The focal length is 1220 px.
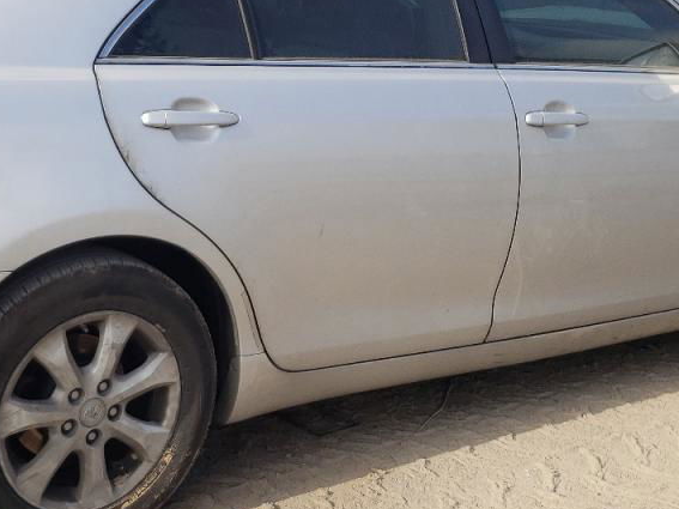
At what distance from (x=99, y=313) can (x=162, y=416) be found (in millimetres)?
342

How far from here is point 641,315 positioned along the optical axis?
3.97 meters

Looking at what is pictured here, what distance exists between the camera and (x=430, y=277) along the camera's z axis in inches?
130

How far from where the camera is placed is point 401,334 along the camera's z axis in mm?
3315

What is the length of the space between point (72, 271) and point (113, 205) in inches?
6.6

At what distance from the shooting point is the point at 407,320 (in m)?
3.31

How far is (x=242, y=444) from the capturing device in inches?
139

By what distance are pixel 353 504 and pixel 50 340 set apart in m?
0.99

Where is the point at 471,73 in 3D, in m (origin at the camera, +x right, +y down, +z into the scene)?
(0.36, -0.50, 3.39)

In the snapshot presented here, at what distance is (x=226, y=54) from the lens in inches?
115

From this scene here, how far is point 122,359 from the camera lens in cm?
280

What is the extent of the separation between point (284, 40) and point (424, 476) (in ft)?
4.09

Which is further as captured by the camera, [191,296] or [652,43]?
[652,43]

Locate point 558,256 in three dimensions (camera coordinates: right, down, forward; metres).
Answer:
(0.62, 0.00, 3.59)

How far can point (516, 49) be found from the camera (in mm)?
3536

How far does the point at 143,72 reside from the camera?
2736 mm

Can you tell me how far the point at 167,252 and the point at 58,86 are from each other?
0.47 m

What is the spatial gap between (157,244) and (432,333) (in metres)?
0.95

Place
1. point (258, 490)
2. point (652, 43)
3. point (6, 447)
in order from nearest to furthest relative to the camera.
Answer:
point (6, 447) → point (258, 490) → point (652, 43)

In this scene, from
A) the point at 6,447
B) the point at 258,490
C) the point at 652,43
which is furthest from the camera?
the point at 652,43

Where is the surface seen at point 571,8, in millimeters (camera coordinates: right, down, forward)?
(694, -741, 3742)

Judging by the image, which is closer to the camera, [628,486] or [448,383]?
[628,486]

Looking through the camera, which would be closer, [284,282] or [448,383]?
[284,282]
